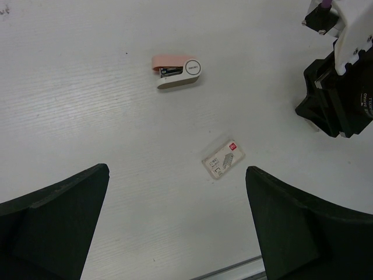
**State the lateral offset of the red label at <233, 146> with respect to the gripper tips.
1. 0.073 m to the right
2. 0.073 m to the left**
1. 0.073 m to the right

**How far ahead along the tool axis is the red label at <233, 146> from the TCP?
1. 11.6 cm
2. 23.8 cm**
1. 11.6 cm

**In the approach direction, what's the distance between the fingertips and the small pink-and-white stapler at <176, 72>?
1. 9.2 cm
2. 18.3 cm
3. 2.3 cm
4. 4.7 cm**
2. 18.3 cm

